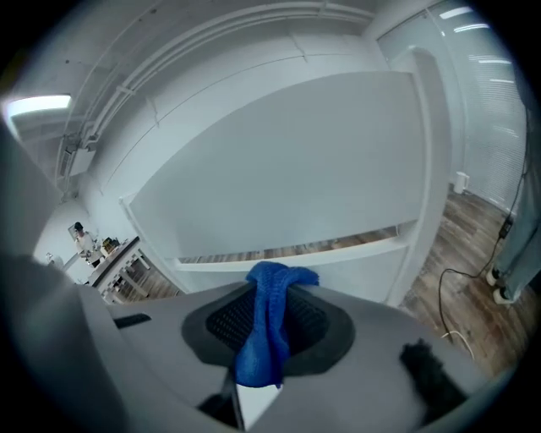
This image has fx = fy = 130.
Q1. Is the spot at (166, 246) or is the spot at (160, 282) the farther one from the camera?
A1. the spot at (160, 282)

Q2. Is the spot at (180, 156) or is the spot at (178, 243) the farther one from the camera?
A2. the spot at (178, 243)

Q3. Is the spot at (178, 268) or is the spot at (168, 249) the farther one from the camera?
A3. the spot at (178, 268)

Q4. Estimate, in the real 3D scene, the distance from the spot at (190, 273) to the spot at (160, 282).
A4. approx. 2.261 m

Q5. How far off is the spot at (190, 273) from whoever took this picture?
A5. approx. 0.169 m

